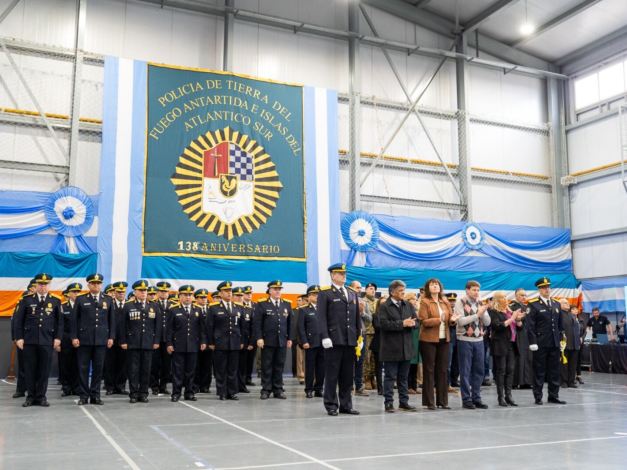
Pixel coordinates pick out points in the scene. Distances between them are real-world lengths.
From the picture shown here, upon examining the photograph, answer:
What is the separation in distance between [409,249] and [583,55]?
844 cm

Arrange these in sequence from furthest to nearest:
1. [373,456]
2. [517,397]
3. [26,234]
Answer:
[26,234], [517,397], [373,456]

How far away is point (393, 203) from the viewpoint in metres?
16.6

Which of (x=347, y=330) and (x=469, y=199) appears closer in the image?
(x=347, y=330)

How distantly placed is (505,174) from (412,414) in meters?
12.7

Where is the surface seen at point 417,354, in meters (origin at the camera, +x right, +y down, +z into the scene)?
(1.60, 1.84, 9.44)

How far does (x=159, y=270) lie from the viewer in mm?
13046

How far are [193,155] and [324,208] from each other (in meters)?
3.31

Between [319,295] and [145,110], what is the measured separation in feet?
27.1

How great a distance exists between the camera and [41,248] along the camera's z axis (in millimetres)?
12598

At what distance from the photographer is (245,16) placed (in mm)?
15308

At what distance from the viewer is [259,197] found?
1426 centimetres

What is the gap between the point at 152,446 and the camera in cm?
475

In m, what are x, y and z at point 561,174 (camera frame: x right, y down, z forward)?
(7.68, -1.88, 19.06)

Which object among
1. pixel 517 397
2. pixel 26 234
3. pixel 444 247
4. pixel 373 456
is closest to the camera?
pixel 373 456

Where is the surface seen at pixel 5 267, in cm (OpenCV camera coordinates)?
(-610, 64, 1208)

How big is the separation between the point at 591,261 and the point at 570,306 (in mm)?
7390

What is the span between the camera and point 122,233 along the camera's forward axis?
12.8 meters

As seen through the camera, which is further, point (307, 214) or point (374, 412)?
point (307, 214)

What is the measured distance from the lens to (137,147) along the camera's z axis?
1322cm

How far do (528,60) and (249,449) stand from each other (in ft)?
57.6

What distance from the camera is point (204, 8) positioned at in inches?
590

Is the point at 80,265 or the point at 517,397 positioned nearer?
the point at 517,397
